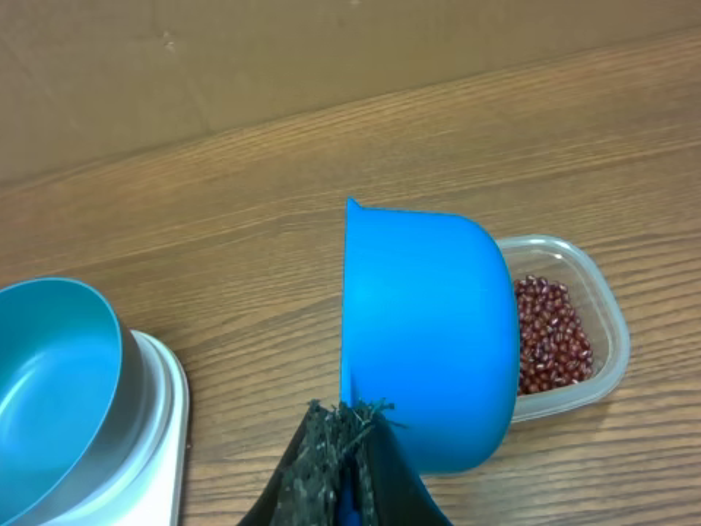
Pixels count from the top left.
Operator: distance from the surface at (211, 57) to the surface at (262, 113) (millimetres)?
Robot: 83
Operator: How far into the scene is the surface at (685, 143), counting from the camera (millimetres)?
Robot: 429
Operator: For my depth test, please say which of the surface at (672, 411) and the surface at (262, 113) is the farther object.
Robot: surface at (262, 113)
